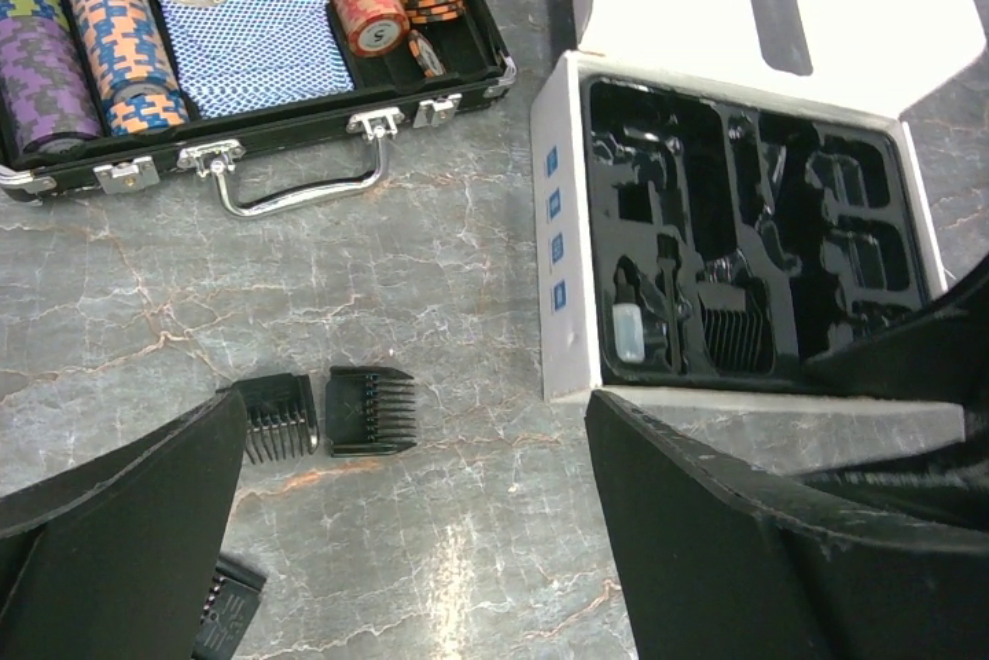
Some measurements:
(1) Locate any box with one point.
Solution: (559, 351)
